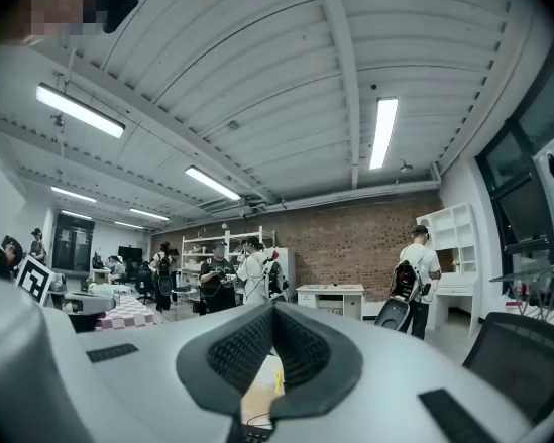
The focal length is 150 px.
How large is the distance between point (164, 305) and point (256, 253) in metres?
3.23

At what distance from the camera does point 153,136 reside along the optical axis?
66.94 inches

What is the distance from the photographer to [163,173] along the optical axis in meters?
2.59

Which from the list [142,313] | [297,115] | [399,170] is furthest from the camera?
[399,170]

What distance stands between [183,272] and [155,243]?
7.716ft

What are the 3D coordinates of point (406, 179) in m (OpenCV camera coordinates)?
(2.852, -0.964, 2.741)

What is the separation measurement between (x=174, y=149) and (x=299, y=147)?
1.98 meters

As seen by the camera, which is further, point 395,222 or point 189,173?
point 395,222

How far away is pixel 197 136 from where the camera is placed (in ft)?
6.04

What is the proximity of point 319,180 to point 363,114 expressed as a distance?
168.3cm

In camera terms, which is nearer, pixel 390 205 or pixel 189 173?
pixel 189 173

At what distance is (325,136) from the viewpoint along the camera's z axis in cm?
197.2

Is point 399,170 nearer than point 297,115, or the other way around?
point 297,115

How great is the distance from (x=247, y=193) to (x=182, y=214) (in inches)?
100.01

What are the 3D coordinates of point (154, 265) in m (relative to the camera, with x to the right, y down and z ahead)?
(-2.994, 1.065, 3.049)

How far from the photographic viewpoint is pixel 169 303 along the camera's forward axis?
122.86 inches

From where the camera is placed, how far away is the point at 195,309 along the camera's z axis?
10.019 feet

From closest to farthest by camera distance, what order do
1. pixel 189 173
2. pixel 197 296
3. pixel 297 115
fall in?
pixel 297 115 → pixel 189 173 → pixel 197 296

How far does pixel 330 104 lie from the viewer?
4.826 ft

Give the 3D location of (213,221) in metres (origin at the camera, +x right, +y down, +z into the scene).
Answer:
(-2.035, -0.010, 4.669)

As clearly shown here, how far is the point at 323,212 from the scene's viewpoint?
341.5 cm

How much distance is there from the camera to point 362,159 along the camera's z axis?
7.890ft

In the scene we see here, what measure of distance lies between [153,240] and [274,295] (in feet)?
19.96
